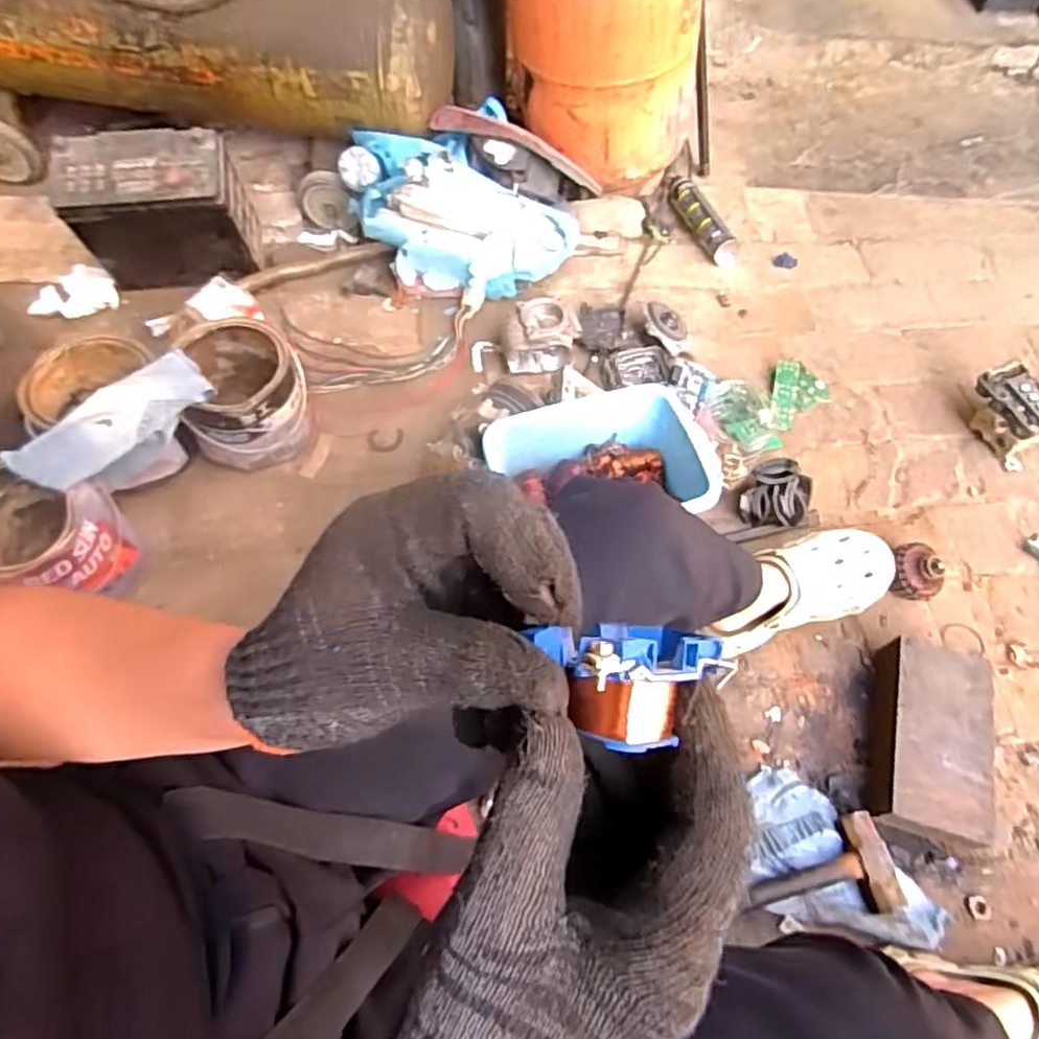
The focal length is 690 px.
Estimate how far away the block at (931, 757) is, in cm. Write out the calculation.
Endpoints: (932, 643), (932, 843)
Physical span ≈ 24.2 cm
Span in pixels = 843 - 643 = 200 px
Distance = focal length × physical span / span in pixels = 690 × 24.2 / 200 = 83.5 cm
